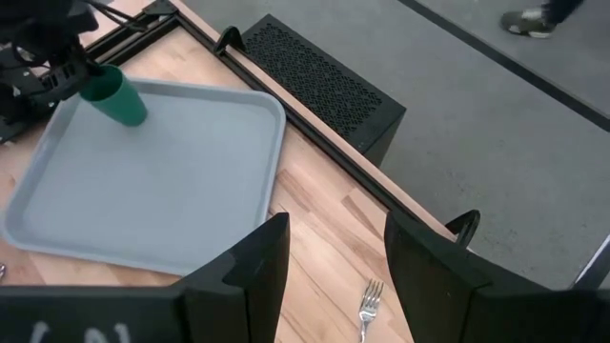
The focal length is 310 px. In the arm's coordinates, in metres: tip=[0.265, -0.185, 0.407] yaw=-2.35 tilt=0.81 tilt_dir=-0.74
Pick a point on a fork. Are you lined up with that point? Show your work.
Fork: pixel (372, 296)
Where the gripper would land if lowered vertically: (324, 298)
Error right in the image ≈ 0.074 m
Error up in the image ≈ 0.002 m
Image right, in the arm's axes = (cos(yaw), sin(yaw)) = (cos(-2.35), sin(-2.35)) = (-0.703, -0.711)
Image up, in the arm's axes = (-sin(yaw), cos(yaw)) = (0.711, -0.703)
Move = error right × image right + error up × image up = 0.074 × (-0.703, -0.711) + 0.002 × (0.711, -0.703) = (-0.051, -0.054) m
Target = tip + move = (0.265, -0.185) + (-0.051, -0.054) = (0.214, -0.239) m
Length of the move = √((-0.051)² + (-0.054)²) = 0.074 m
Lined up (within 0.02 m)? 0.074 ≥ 0.02, so no
